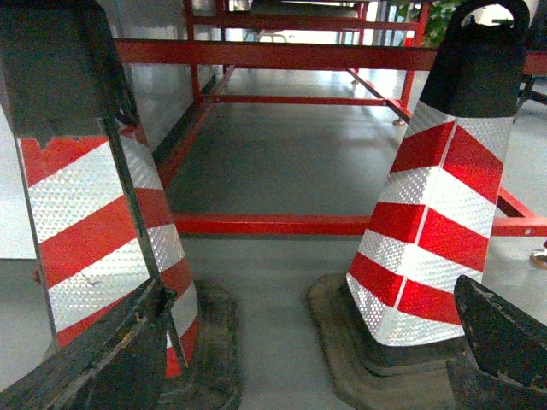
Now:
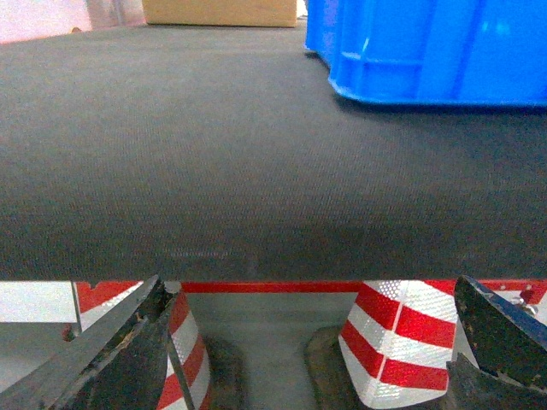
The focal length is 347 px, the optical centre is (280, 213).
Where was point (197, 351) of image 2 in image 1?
[181, 272]
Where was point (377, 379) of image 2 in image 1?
[394, 308]
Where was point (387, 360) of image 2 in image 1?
[407, 281]
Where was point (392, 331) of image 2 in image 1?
[415, 244]
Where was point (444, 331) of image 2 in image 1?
[476, 247]
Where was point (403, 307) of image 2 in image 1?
[429, 210]
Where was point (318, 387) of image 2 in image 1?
[322, 330]
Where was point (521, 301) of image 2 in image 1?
out of view
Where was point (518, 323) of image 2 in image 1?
on the gripper
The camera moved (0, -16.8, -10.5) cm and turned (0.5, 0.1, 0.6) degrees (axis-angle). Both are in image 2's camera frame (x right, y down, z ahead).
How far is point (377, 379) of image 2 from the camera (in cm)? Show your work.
In image 1: (394, 308)
Lens distortion: small
Corrected for the turn = (394, 308) rotated by (-0.5, -0.1, -0.6) degrees = (395, 310)
Shift in y = 310 - 379 = -69 px
Pixels from centre = 310 - 213 = 97 px
Depth = (focal length · move down - pixels from centre · move ahead) / shift = (347 · (-16.8) - 97 · (-10.5)) / (-69) = (-5829.6 - (-1018.5)) / (-69) = -4811.1 / (-69) = 69.7 cm
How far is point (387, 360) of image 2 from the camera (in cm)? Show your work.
In image 1: (407, 281)
Lens distortion: small
Corrected for the turn = (407, 281) rotated by (-0.5, -0.1, -0.6) degrees = (407, 283)
Shift in y = 283 - 360 = -77 px
Pixels from centre = 283 - 213 = 70 px
Depth = (focal length · move down - pixels from centre · move ahead) / shift = (347 · (-16.8) - 70 · (-10.5)) / (-77) = (-5829.6 - (-735)) / (-77) = -5094.6 / (-77) = 66.2 cm
